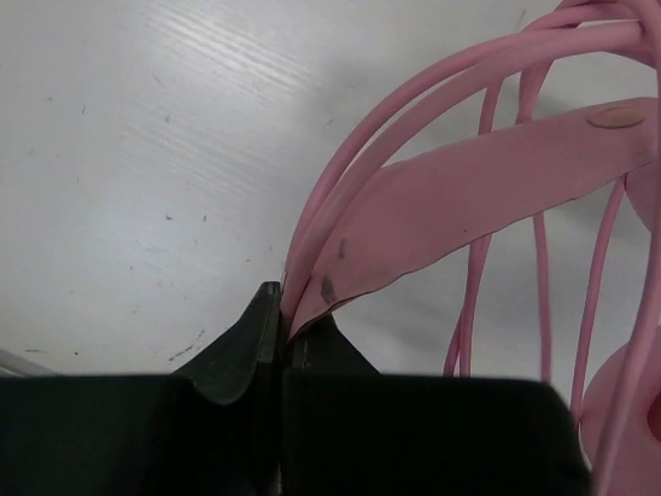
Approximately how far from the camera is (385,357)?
14.51 inches

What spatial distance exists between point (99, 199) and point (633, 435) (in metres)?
0.33

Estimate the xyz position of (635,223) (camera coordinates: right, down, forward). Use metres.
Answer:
(0.214, -0.017, 0.338)

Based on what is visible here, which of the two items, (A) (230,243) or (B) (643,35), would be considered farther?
(A) (230,243)

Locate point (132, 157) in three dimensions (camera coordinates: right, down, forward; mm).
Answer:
(-137, -62, 319)

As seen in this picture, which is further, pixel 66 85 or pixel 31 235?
pixel 31 235

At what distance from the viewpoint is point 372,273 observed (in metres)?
0.10

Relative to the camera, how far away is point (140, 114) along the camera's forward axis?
1.019 feet

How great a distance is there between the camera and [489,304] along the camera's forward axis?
1.168 ft

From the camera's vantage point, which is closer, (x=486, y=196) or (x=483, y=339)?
(x=486, y=196)

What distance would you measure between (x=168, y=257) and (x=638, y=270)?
34.2 cm

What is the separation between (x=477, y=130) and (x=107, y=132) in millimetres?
247

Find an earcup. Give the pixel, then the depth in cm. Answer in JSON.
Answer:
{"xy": [651, 431], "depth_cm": 17.4}

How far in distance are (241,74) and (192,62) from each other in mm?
33

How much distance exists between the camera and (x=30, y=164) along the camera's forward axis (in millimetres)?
320

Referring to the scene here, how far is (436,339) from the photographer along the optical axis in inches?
14.34

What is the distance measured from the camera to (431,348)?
366 mm

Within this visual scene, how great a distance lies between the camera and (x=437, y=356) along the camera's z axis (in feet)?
1.21
